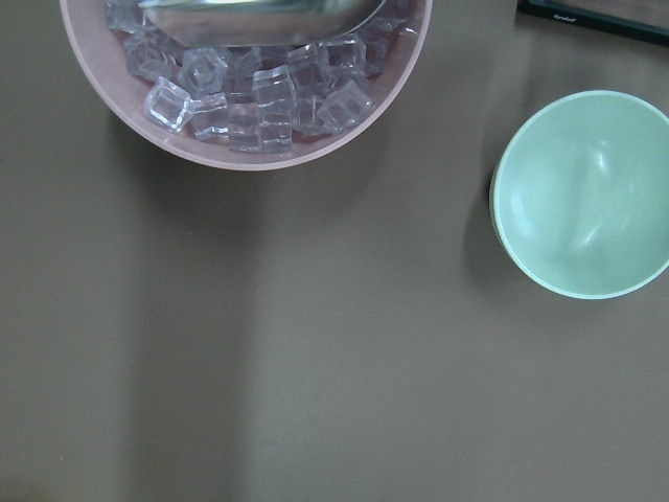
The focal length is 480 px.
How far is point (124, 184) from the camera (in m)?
0.358
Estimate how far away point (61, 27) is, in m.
0.348
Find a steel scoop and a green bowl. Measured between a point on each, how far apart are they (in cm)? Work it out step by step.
Steel scoop: at (199, 23), depth ~ 26.9 cm
Green bowl: at (579, 188), depth ~ 36.1 cm
Difference in the image plane ~ 27.1 cm
Depth difference = 36.1 - 26.9 = 9.2 cm
Total distance = sqrt(difference in the image plane**2 + depth difference**2) = sqrt(27.1**2 + 9.2**2) = 28.6 cm
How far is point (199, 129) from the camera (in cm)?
30.2
